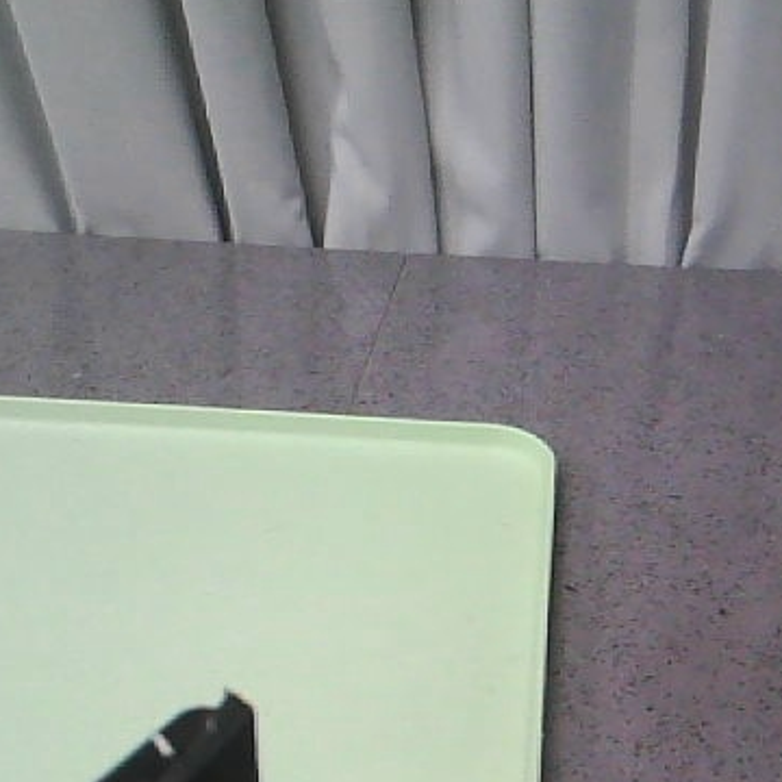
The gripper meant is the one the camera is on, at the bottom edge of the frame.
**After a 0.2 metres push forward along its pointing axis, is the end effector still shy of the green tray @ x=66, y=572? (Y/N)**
Y.

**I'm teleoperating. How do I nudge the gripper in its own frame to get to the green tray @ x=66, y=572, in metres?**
left by 0.199, down by 0.122 and forward by 0.308

